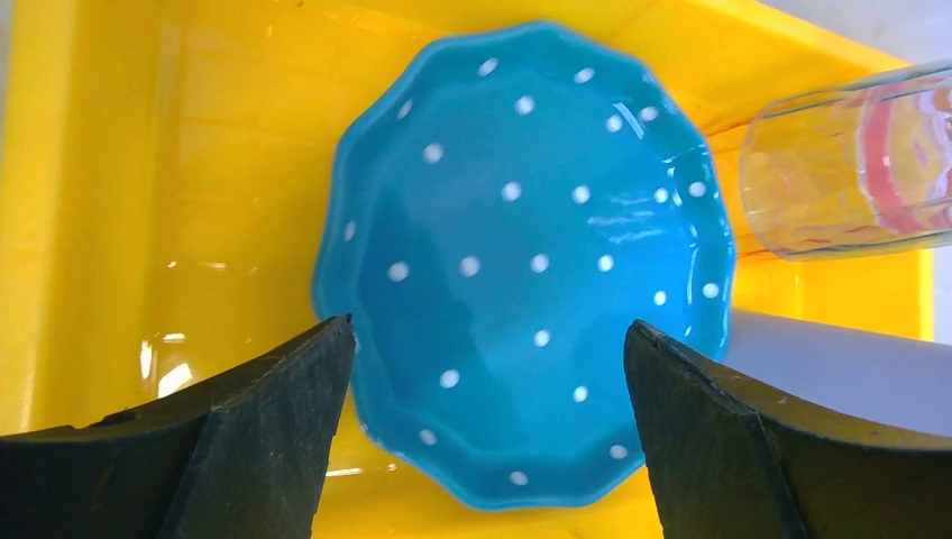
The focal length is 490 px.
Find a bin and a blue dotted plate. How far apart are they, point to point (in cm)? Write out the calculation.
Bin: at (186, 101), depth ≈ 16.7 cm
Blue dotted plate: at (527, 219), depth ≈ 20.2 cm
Offset across the image ≈ 12.7 cm
Depth offset = 20.2 − 16.7 = 3.5 cm
Straight-line distance = √(offset across the image² + depth offset²) = √(12.7² + 3.5²) = 13.2 cm
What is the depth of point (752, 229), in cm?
23.5
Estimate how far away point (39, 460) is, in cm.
4.7
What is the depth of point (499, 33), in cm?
18.5
